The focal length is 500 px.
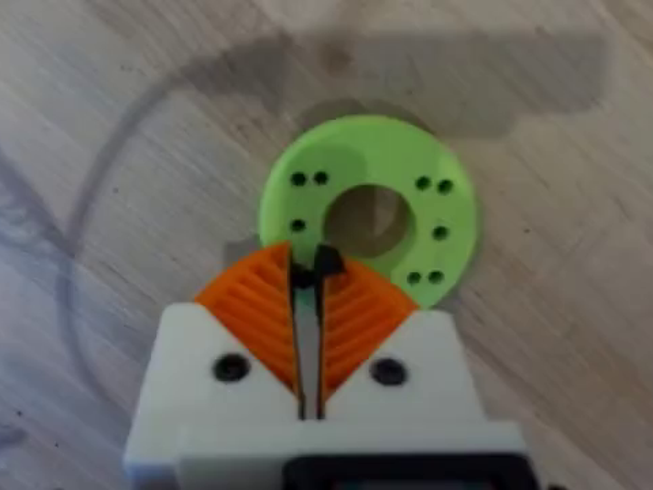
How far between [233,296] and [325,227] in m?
0.063

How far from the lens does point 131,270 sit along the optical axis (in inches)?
8.68

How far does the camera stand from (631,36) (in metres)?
0.200

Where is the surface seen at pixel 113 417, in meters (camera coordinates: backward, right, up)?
(-0.245, -0.107, -0.086)

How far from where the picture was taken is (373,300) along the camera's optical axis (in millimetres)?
169

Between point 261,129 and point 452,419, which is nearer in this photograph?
point 452,419

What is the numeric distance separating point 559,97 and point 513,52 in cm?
2.7

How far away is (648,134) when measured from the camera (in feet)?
0.700

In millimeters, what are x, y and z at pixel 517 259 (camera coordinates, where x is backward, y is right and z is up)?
(-228, 85, -6)

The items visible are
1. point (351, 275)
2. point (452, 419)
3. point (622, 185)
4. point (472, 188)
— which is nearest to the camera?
point (452, 419)

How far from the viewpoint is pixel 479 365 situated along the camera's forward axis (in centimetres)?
24.5

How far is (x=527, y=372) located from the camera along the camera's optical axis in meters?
0.248

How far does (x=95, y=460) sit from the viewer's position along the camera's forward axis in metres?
0.253

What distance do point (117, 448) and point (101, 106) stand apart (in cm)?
17.0

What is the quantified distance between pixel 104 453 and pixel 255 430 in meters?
0.181

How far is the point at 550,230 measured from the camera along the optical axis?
0.225m

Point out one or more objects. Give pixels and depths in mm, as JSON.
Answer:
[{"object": "flat green disc", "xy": [449, 204], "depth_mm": 198}]

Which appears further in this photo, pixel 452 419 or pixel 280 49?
pixel 280 49
